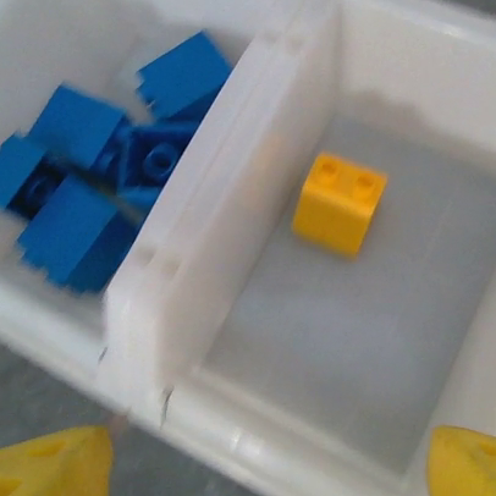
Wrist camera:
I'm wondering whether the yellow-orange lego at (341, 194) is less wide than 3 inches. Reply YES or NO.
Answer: YES.
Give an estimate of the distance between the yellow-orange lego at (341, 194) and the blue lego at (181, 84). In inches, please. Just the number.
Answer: 3.6
